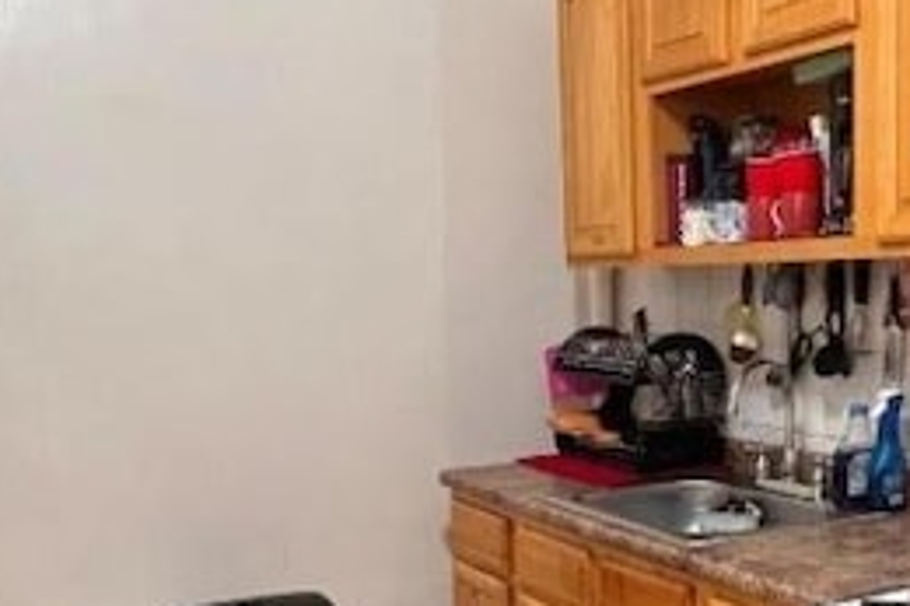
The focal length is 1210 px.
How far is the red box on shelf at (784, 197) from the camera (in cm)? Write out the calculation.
Edges: (787, 140), (787, 241)
True size: about 20.5 cm
Size in the image = 241 - 140 = 101 px
Depth = focal length * true size / size in the image = 1210 * 20.5 / 101 = 245.6 cm
